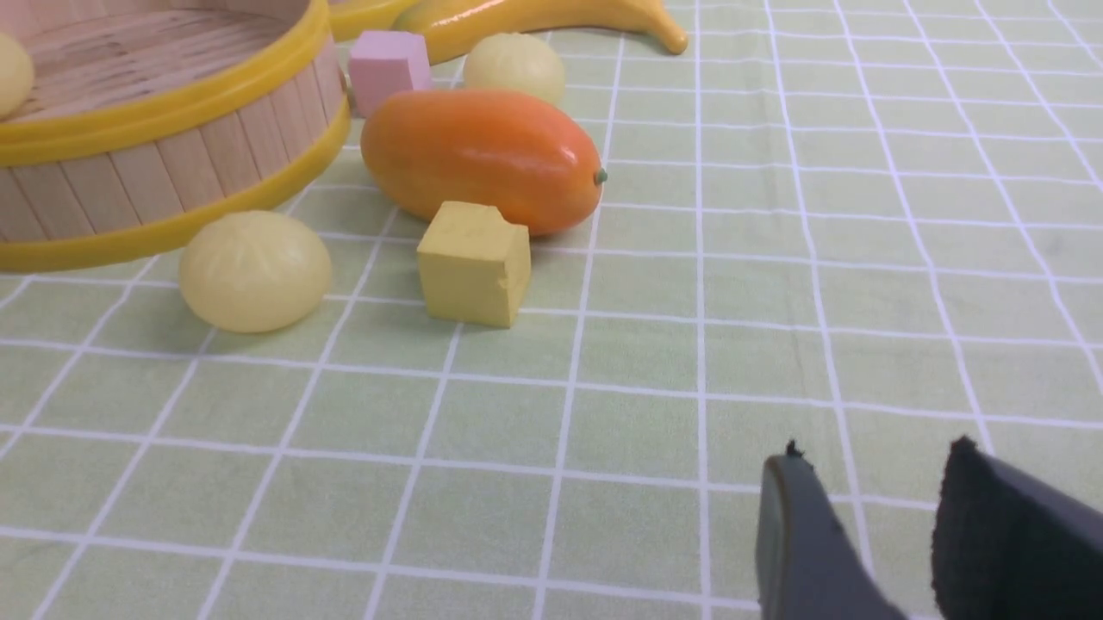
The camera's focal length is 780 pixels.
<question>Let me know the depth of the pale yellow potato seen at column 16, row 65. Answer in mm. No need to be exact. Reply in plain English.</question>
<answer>Along the camera's viewing axis, the pale yellow potato seen at column 16, row 65 is 378 millimeters out.</answer>
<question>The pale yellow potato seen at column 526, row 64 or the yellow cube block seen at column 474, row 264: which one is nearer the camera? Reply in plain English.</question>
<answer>Depth-wise, of the pale yellow potato seen at column 526, row 64 and the yellow cube block seen at column 474, row 264, the nearer is the yellow cube block.</answer>
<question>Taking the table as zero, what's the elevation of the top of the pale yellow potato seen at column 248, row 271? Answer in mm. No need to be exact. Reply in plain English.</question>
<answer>The top of the pale yellow potato seen at column 248, row 271 is 39 millimeters above the table.</answer>
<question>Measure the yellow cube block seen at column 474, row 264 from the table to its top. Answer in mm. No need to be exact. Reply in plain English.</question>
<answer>The yellow cube block seen at column 474, row 264 rises 36 millimeters from the table.</answer>
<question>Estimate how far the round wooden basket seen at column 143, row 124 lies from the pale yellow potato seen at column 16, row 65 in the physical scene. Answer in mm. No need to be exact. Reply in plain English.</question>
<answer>A straight line from the pale yellow potato seen at column 16, row 65 to the round wooden basket seen at column 143, row 124 would be 120 millimeters long.</answer>
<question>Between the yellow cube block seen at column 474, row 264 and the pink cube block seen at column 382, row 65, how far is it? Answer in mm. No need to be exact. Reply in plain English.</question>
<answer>Measured point to point, the pink cube block seen at column 382, row 65 and the yellow cube block seen at column 474, row 264 are 179 millimeters apart.</answer>
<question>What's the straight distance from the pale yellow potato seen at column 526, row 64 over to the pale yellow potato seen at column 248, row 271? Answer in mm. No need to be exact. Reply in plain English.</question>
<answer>distance from the pale yellow potato seen at column 526, row 64 to the pale yellow potato seen at column 248, row 271 is roughly 199 millimeters</answer>
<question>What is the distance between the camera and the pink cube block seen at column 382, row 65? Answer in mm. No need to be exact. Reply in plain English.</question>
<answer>The pink cube block seen at column 382, row 65 sits 415 millimeters from the camera.</answer>
